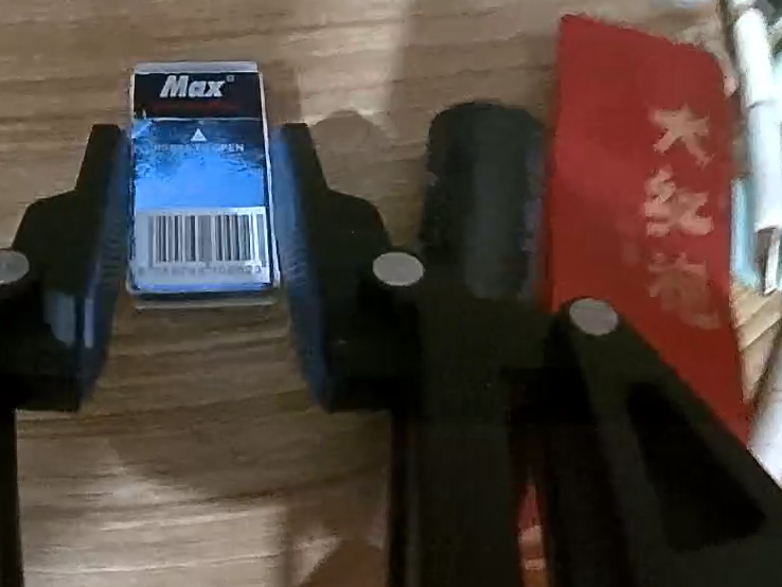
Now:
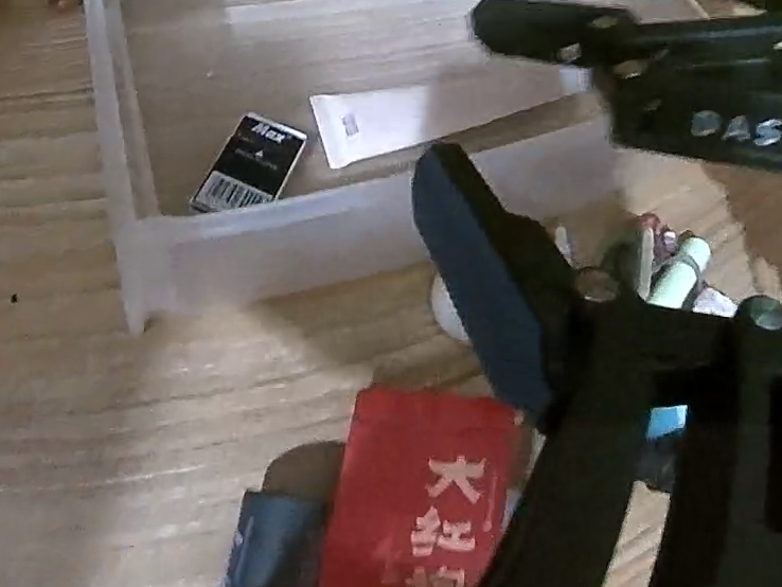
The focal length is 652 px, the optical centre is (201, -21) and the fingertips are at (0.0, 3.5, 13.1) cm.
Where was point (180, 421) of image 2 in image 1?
[345, 52]
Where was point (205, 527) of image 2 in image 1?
[384, 168]
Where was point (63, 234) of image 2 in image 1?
out of view
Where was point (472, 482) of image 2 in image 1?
[699, 142]
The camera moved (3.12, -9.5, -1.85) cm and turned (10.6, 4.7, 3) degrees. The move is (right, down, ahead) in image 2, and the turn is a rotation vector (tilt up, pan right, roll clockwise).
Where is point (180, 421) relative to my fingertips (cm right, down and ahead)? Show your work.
Match in image 1: (345, 52)
Lens distortion: too large to triangulate
Depth by eye: about 17.1 cm
Right of the camera: about -0.7 cm
Down from the camera: about 13.9 cm
Offset = (right, down, depth) - fingertips = (-0.7, 13.9, 17.1) - (0.0, 3.5, 13.1) = (-0.7, 10.4, 4.0) cm
Is that point where the fingertips would close? no
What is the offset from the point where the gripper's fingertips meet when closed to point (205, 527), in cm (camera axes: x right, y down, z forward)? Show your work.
Match in image 1: (384, 168)
Lens distortion: too large to triangulate
Depth by eye: about 14.3 cm
Right of the camera: about 0.1 cm
Down from the camera: about 16.4 cm
Offset = (right, down, depth) - fingertips = (0.1, 16.4, 14.3) - (0.0, 3.5, 13.1) = (0.1, 12.9, 1.2) cm
Is that point where the fingertips would close? no
